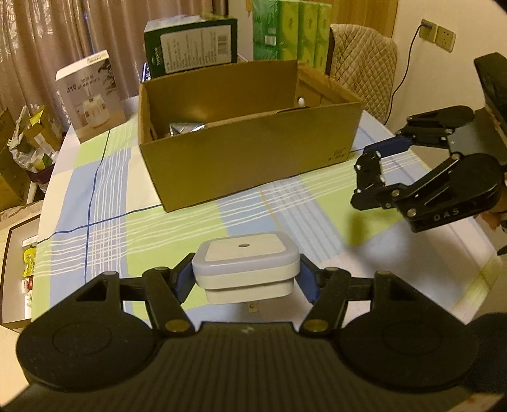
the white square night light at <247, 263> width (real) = 0.056 metres
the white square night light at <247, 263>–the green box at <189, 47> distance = 0.481 metres
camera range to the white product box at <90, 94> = 0.401 metres
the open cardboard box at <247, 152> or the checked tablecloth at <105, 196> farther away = the checked tablecloth
